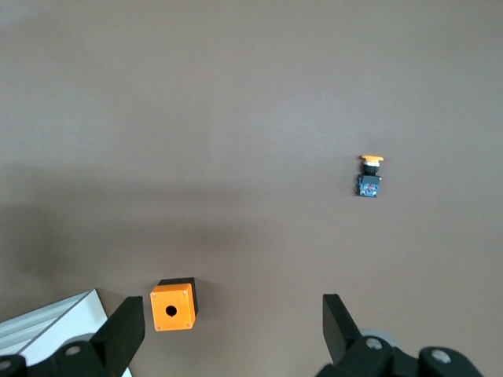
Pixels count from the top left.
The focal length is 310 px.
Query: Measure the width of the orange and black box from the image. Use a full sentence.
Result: The span of the orange and black box from edge to edge is 0.087 m.
